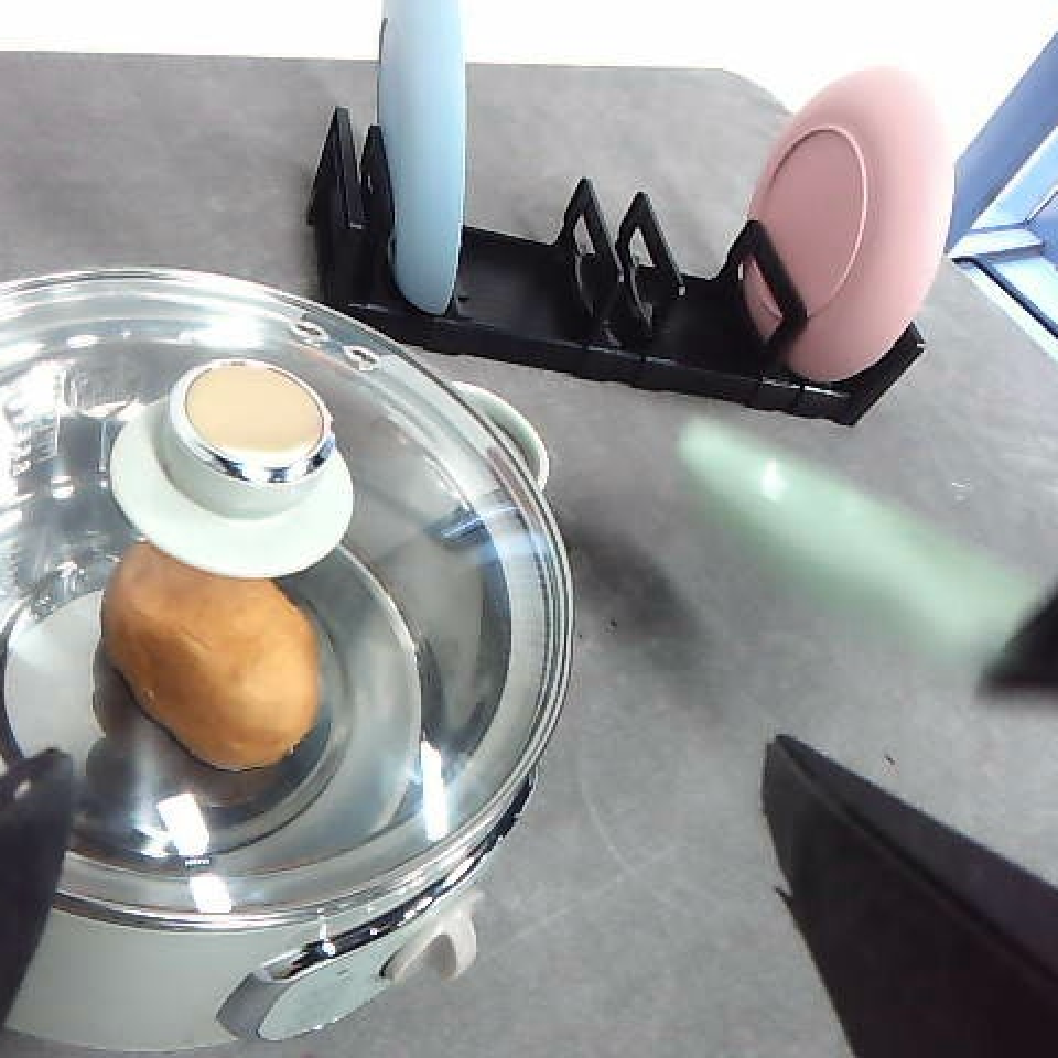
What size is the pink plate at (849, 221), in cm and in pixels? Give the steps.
Real size ≈ 17.3 cm
Edge pixels: (827, 86), (888, 351)
Size in pixels = sqrt((888 - 827)^2 + (351 - 86)^2) = 272 px
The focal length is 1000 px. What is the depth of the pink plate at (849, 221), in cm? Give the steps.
Distance from the camera = focal length * real size / size in pixels = 1000 * 17.3 / 272 = 63.6 cm
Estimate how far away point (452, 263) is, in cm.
54.6
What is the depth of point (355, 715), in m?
0.413
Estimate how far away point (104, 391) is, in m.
0.380
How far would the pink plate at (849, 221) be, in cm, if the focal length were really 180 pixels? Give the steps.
Distance from the camera = focal length * real size / size in pixels = 180 * 17.3 / 272 = 11.4 cm
